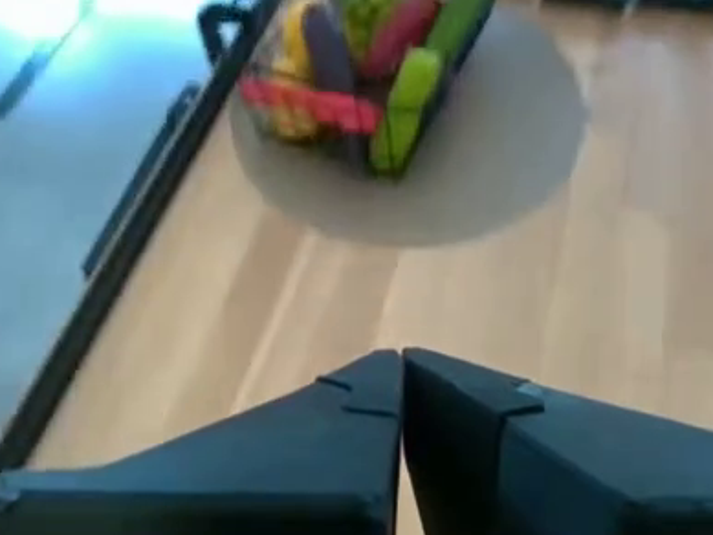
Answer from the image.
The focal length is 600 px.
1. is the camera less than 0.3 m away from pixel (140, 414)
Nope
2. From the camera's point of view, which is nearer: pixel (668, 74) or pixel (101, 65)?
Pixel (668, 74)
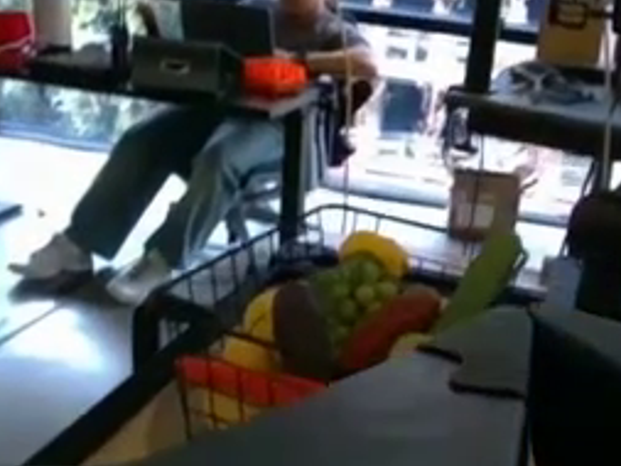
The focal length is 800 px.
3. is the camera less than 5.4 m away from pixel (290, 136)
Yep
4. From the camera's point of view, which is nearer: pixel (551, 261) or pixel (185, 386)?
Pixel (185, 386)
